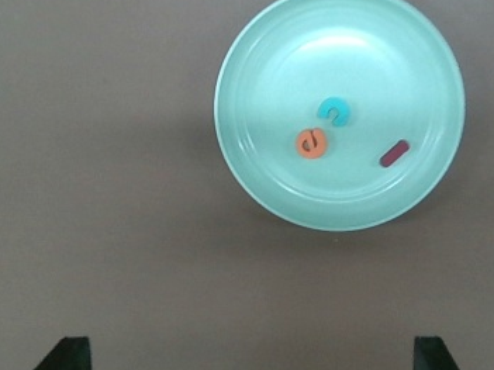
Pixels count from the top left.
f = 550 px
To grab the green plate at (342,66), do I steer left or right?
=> My answer: right.
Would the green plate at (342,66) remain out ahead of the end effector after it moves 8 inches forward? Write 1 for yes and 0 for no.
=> 1
